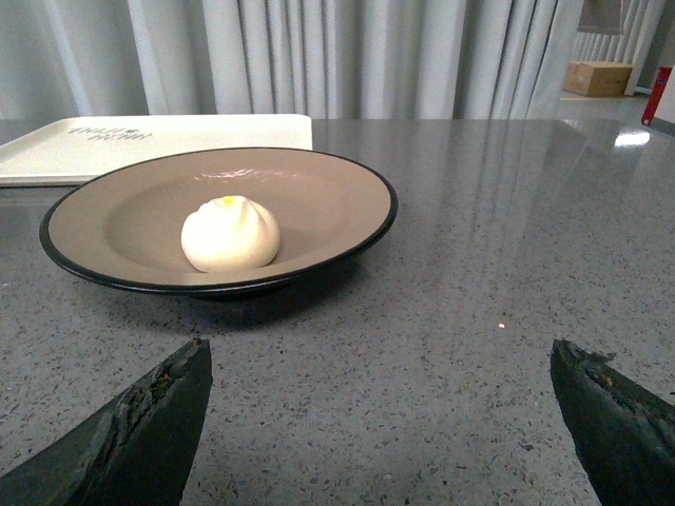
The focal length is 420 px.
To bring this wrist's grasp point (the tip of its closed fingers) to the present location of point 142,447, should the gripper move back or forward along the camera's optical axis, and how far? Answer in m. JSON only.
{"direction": "back", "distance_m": 0.029}

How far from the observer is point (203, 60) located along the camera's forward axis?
0.672 m

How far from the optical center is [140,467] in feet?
0.233

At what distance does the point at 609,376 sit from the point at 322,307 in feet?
0.605

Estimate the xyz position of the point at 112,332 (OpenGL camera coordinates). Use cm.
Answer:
(-12.8, -4.2, -23.7)

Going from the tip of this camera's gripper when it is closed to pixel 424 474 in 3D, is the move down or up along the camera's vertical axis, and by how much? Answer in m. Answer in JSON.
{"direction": "down", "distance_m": 0.063}

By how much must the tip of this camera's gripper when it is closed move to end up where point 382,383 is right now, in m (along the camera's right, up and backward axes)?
(0.014, -0.038, -0.103)

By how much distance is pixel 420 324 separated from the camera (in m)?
0.243

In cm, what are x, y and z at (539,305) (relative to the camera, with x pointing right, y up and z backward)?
(12.5, -2.9, -26.0)

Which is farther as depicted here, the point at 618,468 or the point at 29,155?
the point at 29,155

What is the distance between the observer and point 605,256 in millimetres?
312

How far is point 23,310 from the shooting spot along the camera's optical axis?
0.836 ft

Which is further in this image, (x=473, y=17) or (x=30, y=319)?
(x=473, y=17)

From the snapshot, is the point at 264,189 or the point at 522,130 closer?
the point at 264,189

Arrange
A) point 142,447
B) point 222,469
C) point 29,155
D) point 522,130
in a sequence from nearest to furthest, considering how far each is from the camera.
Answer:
point 142,447 < point 222,469 < point 29,155 < point 522,130

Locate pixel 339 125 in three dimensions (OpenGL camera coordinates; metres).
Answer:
(0.002, 0.208, -0.661)

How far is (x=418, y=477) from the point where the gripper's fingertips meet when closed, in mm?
92

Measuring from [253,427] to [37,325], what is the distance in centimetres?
15.5

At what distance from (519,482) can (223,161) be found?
0.316 m

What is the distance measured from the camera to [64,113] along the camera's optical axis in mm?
715

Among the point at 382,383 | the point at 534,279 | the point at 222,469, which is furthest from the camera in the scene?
the point at 534,279

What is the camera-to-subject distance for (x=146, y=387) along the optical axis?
0.256 ft

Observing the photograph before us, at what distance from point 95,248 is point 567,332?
27.8 centimetres

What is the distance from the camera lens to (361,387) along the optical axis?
20.1 centimetres

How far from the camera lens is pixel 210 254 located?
0.244 meters

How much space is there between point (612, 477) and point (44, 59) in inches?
34.26

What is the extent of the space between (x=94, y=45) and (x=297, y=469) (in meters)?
0.728
